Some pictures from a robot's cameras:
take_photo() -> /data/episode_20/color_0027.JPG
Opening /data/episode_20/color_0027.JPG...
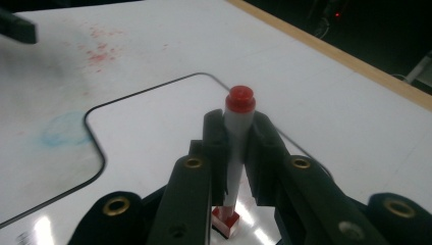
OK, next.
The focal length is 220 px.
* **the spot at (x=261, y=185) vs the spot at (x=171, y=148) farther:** The spot at (x=171, y=148)
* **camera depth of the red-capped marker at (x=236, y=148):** 3.7in
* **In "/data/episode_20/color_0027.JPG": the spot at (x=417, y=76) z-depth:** 51.1in
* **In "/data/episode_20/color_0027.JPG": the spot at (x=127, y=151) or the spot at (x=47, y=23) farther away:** The spot at (x=47, y=23)
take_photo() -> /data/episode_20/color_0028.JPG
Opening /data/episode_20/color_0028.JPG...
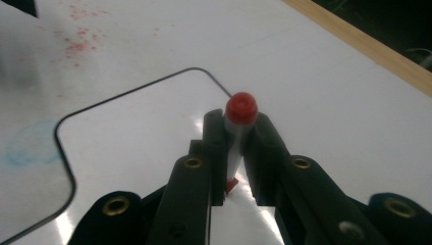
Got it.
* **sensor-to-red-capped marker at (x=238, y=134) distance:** 3.5in
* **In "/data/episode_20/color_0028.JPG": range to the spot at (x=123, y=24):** 11.6in
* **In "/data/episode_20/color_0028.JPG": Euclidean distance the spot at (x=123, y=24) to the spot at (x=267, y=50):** 7.7in
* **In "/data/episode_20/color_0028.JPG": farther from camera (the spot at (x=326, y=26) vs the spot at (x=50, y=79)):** The spot at (x=326, y=26)
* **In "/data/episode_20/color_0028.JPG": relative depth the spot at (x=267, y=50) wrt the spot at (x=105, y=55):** 1.6in
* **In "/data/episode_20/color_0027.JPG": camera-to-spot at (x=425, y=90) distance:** 51.9in
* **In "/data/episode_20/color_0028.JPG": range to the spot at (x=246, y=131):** 3.5in
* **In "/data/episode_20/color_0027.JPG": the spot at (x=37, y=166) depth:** 7.1in
